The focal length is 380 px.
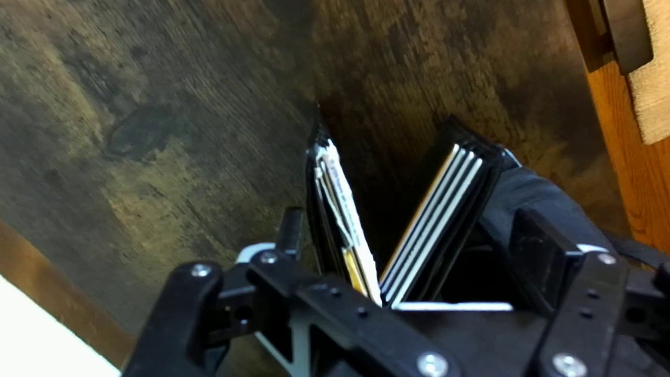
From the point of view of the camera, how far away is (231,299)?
111 millimetres

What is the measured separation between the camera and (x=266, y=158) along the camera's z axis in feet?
0.774

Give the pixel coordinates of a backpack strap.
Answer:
(529,204)

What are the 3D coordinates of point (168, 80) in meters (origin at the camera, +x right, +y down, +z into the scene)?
(-0.094, -0.061, 0.214)

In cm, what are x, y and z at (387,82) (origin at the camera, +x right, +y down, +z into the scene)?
(2.9, -6.2, 22.3)

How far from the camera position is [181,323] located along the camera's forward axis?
0.087 meters

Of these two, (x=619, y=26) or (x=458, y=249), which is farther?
(x=619, y=26)

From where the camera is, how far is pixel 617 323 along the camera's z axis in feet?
0.270

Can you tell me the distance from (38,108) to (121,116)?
1.72 inches

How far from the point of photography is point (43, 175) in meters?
0.229

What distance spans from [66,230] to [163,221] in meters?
0.061

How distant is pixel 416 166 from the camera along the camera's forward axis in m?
0.243

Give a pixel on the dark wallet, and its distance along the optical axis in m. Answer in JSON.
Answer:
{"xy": [445, 210], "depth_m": 0.175}

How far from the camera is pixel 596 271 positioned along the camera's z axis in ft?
0.351

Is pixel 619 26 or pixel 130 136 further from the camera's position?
pixel 619 26

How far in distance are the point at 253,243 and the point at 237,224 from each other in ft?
0.056

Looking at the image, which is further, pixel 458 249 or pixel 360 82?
pixel 360 82

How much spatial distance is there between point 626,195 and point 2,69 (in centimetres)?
144.3

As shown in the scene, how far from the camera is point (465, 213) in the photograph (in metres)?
0.169
